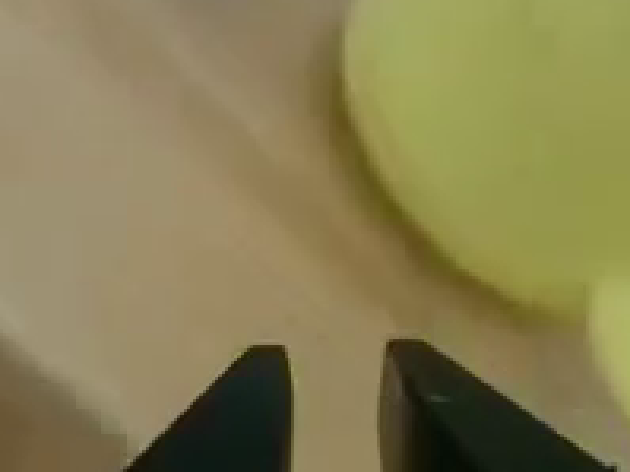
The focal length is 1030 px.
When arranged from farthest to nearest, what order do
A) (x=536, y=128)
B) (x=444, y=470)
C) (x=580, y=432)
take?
1. (x=580, y=432)
2. (x=536, y=128)
3. (x=444, y=470)

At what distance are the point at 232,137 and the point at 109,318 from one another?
0.044 meters

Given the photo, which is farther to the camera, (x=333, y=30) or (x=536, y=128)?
(x=333, y=30)

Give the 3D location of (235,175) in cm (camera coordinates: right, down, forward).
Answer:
(-1.3, -1.0, 16.3)

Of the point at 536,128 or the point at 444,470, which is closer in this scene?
the point at 444,470

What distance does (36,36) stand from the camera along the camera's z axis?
0.151 m

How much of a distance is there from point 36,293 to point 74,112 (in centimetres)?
3.1

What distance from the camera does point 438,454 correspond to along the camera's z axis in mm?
82

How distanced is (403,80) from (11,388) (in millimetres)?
81

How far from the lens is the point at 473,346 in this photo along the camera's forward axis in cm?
17.7

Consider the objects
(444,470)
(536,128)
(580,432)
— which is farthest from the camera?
(580,432)

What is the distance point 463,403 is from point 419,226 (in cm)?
9.7

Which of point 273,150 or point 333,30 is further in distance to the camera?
point 333,30

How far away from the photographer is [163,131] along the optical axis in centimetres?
15.8

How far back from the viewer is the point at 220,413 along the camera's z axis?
8.2cm

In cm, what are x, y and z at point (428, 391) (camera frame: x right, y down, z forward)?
(0.9, 1.3, 8.8)

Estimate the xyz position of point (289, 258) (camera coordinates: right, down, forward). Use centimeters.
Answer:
(-0.4, 0.3, 16.2)

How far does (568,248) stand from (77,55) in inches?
3.28

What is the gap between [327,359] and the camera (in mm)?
156

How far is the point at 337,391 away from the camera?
15.5 centimetres

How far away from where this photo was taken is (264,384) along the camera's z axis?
0.291ft

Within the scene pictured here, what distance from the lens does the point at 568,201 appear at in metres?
0.162

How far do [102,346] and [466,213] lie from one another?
69 millimetres
